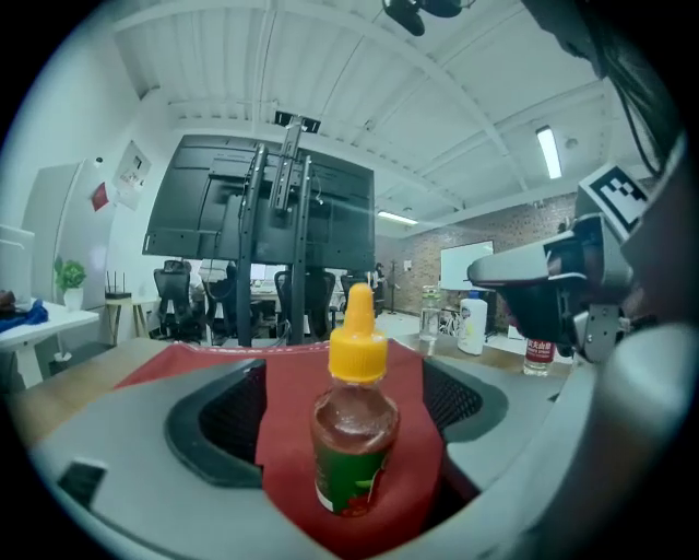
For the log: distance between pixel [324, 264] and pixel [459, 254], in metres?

3.659 m

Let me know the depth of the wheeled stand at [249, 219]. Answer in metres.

0.596 m

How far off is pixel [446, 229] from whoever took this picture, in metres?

4.315 m

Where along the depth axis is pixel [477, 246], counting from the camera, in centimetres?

295.3 cm

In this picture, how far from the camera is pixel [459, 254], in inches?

131.6 in

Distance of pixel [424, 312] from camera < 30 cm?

nope

